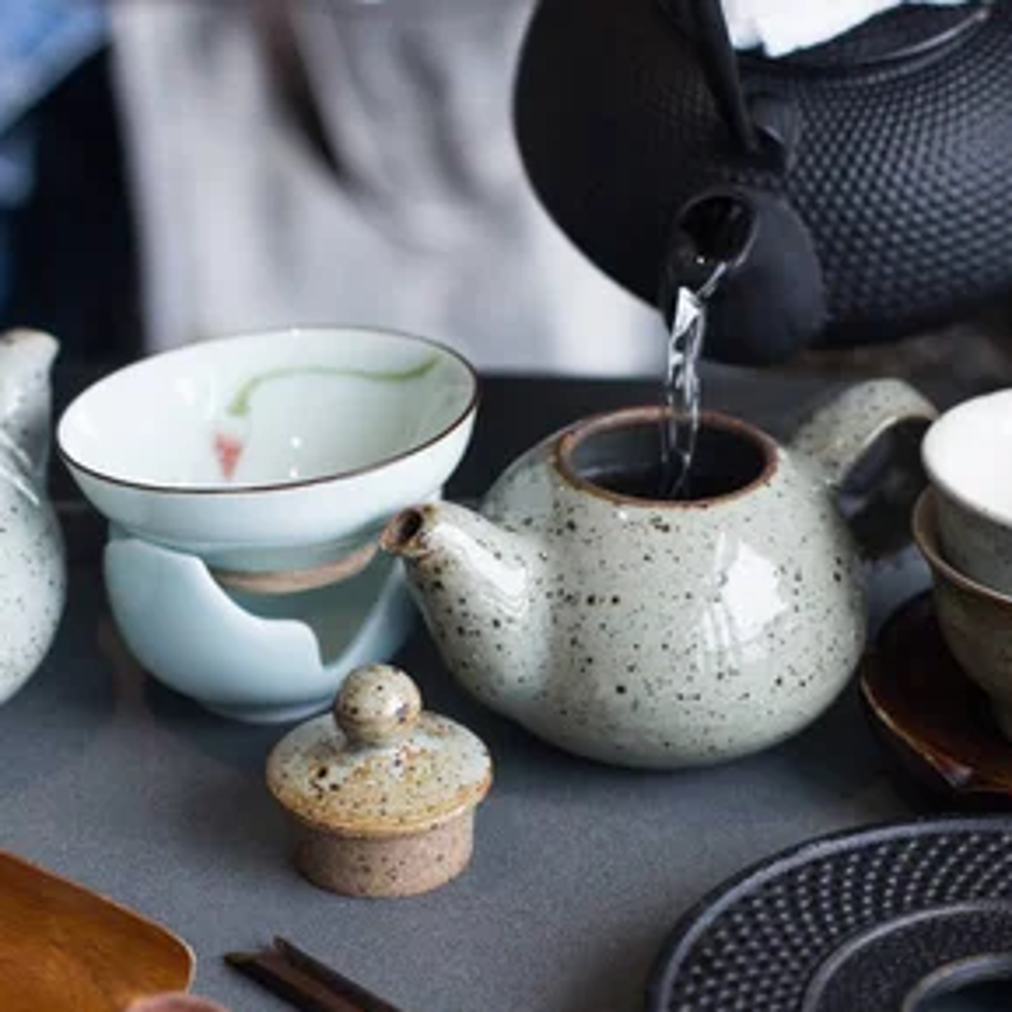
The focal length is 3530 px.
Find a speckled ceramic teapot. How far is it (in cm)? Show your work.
Location: (660, 579)
Endpoints: (435, 635), (933, 411)
Span in the image = √((933 - 435)² + (635 - 411)²) = 546 px
Real span ≈ 11.7 cm
Distance from the camera = focal length × real span / span in the image = 3530 × 11.7 / 546 = 75.6 cm
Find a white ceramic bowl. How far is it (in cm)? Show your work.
Location: (271, 442)
Endpoints: (71, 467), (474, 418)
Span in the image = √((474 - 71)² + (467 - 418)²) = 406 px
Real span ≈ 9.5 cm
Distance from the camera = focal length × real span / span in the image = 3530 × 9.5 / 406 = 82.6 cm
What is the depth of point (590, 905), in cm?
74.3
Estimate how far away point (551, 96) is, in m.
0.832
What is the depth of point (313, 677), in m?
0.792
